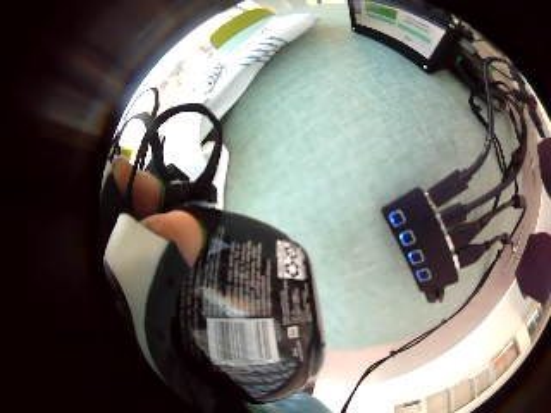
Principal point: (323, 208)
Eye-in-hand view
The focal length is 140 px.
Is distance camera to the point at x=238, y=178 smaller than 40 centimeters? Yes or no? Yes
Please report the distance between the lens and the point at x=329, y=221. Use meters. 0.135 meters
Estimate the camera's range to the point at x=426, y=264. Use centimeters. 9.0 centimeters
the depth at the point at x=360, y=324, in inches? 6.1 inches
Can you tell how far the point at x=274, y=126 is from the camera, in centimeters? 13.1 centimeters
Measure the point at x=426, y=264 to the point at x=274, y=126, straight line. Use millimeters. 198 millimeters
